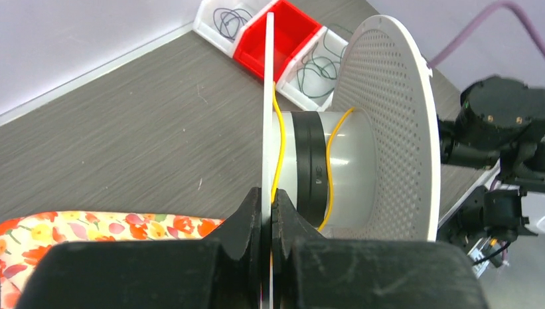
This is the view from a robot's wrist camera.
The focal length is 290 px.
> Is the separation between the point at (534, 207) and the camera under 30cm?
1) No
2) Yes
1)
